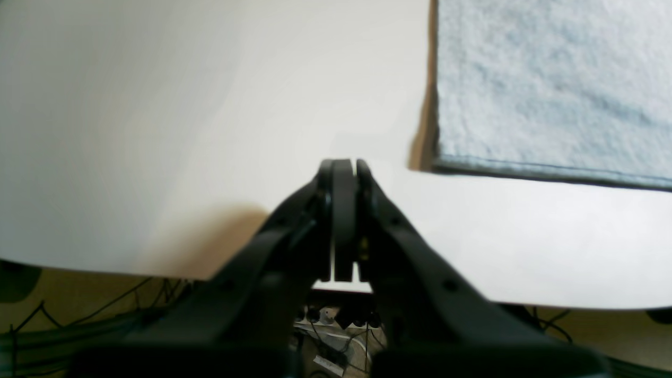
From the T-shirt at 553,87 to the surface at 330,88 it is 5.4 in.
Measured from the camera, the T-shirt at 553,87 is 6.7 in away.
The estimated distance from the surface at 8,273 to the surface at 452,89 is 11.9 in.
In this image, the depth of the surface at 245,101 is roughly 7.7 in.
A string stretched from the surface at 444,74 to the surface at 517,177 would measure 3.0 in.
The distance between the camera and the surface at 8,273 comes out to 7.1 in.
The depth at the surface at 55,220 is 7.2 in.
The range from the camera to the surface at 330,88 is 7.5 in.
